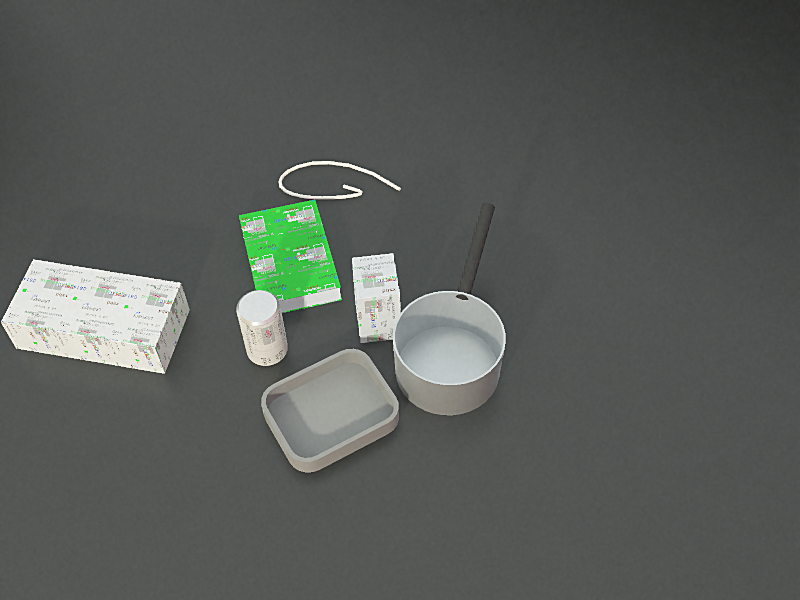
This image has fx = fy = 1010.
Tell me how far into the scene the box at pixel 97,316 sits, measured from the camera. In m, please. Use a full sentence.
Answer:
The picture puts the box at pixel 97,316 at a depth of 1.6 m.
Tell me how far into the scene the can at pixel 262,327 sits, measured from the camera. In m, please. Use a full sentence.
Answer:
The picture puts the can at pixel 262,327 at a depth of 1.5 m.
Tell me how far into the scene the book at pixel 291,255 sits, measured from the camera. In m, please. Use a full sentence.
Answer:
The picture puts the book at pixel 291,255 at a depth of 1.7 m.
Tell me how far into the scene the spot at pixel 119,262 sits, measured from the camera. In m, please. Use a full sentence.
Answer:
The picture puts the spot at pixel 119,262 at a depth of 1.7 m.
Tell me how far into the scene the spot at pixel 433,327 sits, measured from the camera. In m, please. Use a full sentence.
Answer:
The picture puts the spot at pixel 433,327 at a depth of 1.6 m.
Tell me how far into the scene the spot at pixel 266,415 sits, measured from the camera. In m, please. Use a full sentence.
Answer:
The picture puts the spot at pixel 266,415 at a depth of 1.5 m.
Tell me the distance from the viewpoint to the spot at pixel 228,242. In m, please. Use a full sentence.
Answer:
The distance between the lens and the spot at pixel 228,242 is 1.8 m.
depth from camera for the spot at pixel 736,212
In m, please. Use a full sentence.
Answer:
From the viewpoint of this photo, the spot at pixel 736,212 is 1.8 m away.
